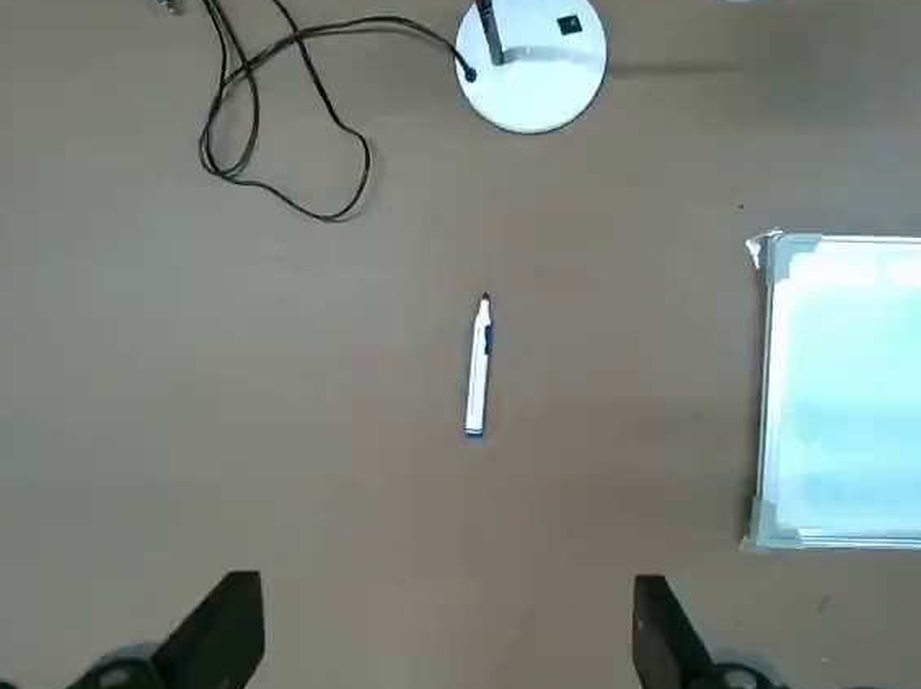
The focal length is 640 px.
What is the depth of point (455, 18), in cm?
58.9
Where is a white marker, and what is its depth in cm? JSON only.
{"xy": [484, 328], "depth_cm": 60.0}
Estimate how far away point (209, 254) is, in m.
0.609
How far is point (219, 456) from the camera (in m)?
0.621
